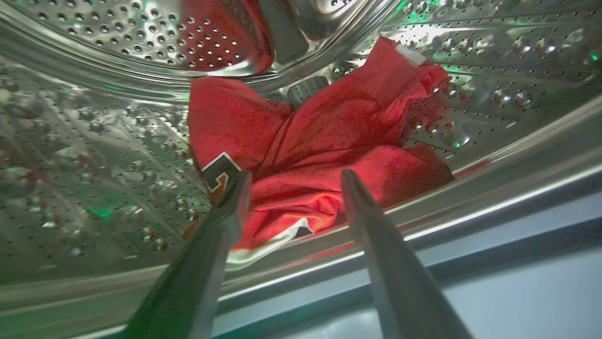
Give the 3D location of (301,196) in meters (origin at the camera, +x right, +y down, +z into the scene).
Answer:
(0.000, 0.025, 0.181)

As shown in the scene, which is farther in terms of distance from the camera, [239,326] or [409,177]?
[409,177]

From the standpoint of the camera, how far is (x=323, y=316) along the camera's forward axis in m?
0.152

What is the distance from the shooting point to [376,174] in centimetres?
19.6

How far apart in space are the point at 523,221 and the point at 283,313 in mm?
158

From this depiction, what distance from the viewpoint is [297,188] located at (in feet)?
0.607

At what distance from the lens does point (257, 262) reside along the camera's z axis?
0.544 feet

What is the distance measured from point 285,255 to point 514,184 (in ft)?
0.508

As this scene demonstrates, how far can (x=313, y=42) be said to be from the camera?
1.101 feet

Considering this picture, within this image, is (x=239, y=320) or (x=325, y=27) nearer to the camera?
(x=239, y=320)

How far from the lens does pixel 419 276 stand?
61 mm

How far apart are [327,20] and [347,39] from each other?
0.042 m

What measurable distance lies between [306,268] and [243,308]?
4.8 cm

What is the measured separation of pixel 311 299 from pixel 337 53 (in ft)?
1.057

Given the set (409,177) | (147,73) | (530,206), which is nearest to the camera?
(530,206)

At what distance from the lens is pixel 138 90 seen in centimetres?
27.4

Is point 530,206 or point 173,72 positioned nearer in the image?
point 530,206

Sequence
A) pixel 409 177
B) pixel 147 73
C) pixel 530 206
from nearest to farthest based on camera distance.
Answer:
pixel 530 206, pixel 409 177, pixel 147 73

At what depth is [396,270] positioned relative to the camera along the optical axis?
0.064 m

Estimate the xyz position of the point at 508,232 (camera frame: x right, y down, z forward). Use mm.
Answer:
(124, 41, 134)

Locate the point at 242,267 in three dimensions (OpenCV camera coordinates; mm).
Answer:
(-41, 73, 162)

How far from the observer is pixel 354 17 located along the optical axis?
32.1cm
